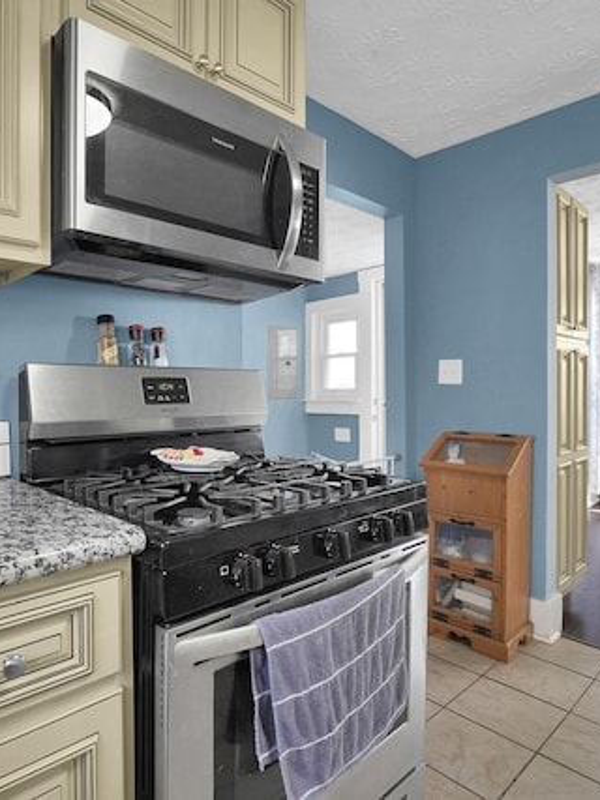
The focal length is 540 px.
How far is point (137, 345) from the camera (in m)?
1.604
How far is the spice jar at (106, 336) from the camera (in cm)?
154.2
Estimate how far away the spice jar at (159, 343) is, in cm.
163.4
